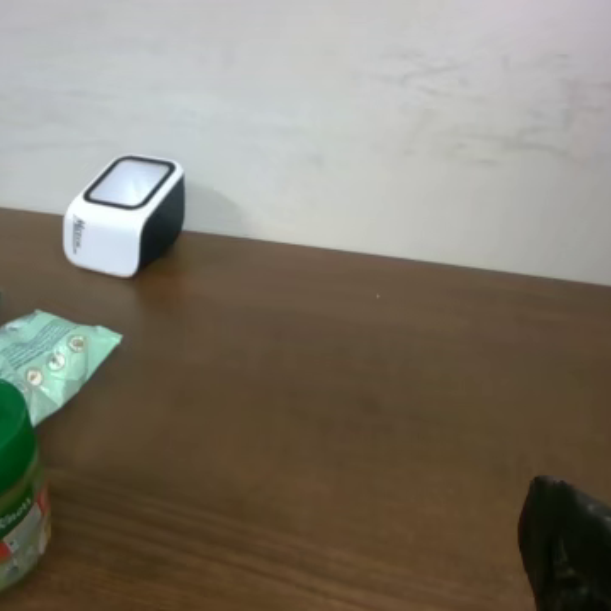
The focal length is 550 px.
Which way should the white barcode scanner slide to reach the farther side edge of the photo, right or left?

Right

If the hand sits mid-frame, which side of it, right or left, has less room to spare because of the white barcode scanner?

Left

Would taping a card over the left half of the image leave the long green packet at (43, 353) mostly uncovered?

No

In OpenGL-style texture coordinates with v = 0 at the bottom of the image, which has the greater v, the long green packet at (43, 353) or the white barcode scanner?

The white barcode scanner

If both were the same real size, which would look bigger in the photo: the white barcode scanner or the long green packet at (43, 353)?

The long green packet

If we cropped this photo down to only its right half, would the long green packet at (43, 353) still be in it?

No

